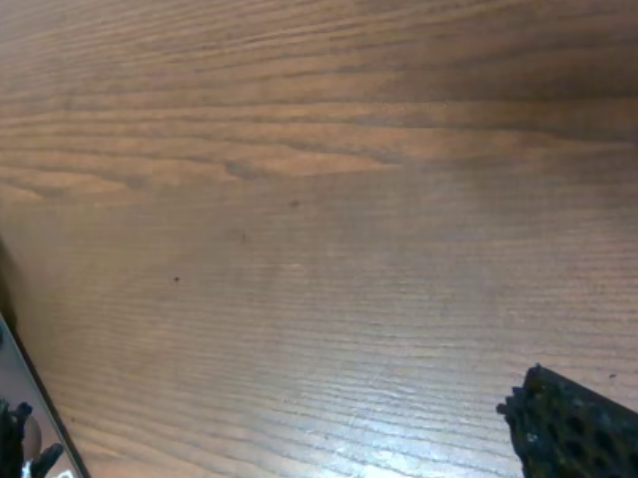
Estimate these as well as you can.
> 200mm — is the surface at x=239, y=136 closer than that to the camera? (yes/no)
No.
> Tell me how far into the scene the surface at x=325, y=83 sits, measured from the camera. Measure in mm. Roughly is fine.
302mm.
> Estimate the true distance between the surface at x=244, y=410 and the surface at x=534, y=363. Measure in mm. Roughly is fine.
154mm.
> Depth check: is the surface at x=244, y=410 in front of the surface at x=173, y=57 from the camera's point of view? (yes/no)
Yes.
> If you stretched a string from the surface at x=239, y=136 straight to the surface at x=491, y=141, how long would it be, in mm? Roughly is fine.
143mm.
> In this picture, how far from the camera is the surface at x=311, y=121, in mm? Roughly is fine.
302mm.
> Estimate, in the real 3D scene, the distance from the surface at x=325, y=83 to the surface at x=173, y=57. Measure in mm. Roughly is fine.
115mm.
